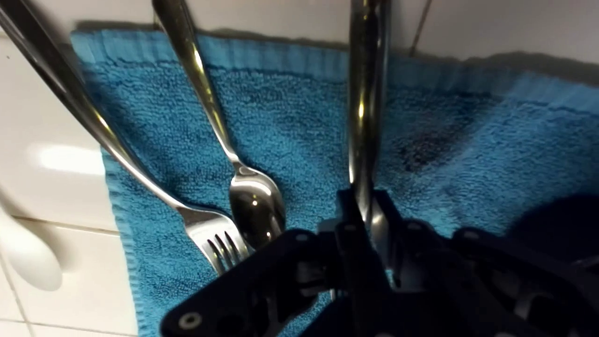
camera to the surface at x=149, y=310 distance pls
24.3 cm from the camera.
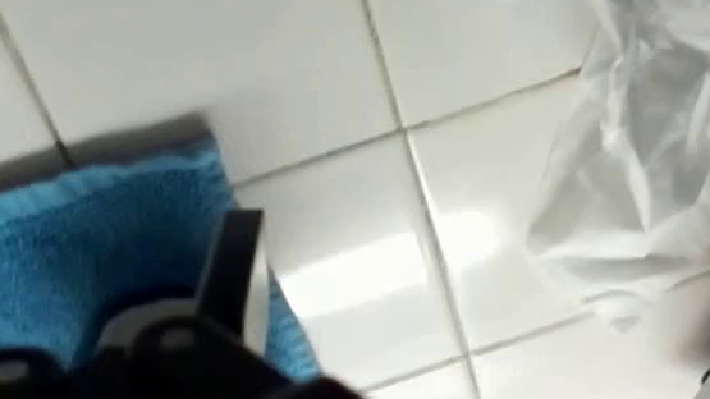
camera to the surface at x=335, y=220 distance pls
35.0 cm from the camera.
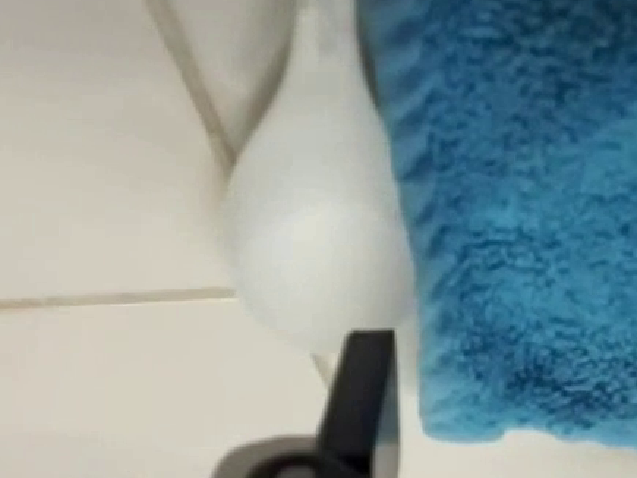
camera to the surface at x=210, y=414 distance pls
23.5 cm from the camera.
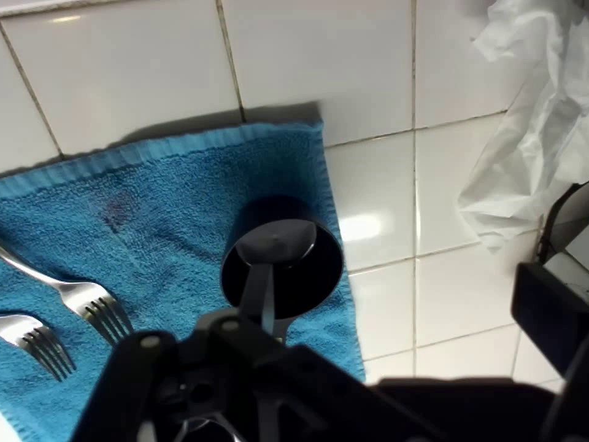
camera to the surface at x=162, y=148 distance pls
27.7 cm from the camera.
